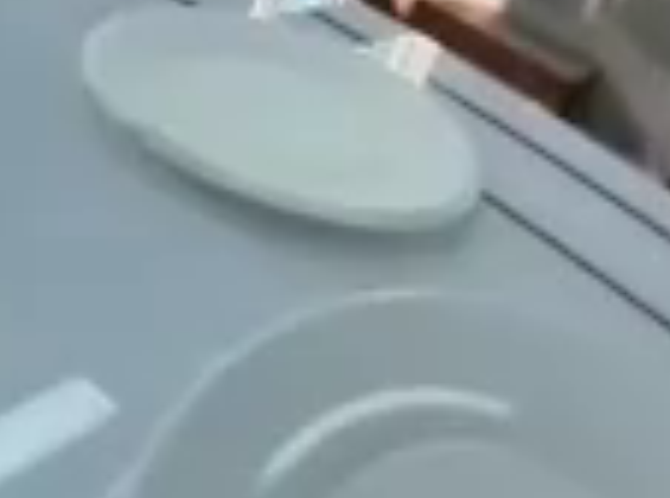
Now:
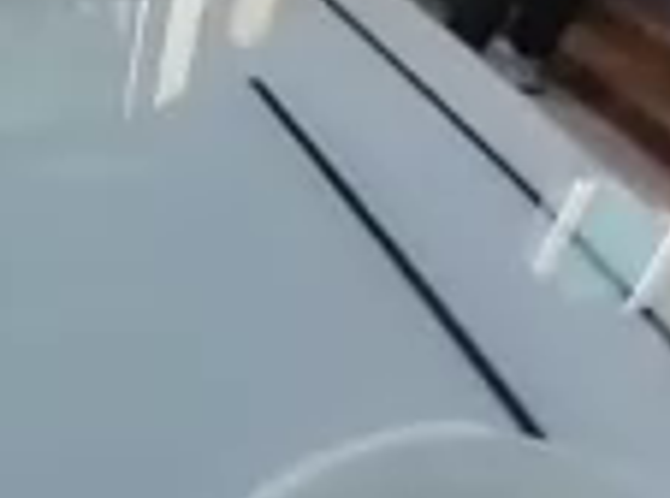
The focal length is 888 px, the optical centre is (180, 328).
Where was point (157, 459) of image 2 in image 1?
[39, 32]
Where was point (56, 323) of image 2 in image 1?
out of view
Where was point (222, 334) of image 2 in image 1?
out of view
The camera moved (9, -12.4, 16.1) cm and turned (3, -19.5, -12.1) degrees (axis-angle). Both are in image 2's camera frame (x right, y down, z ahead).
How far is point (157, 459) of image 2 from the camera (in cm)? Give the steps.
In image 1: (39, 32)
Lens distortion: too large to triangulate
Depth by eye ≈ 18.2 cm
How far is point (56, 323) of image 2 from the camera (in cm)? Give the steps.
In image 1: out of view, so can't triangulate
Depth by eye ≈ 20.6 cm
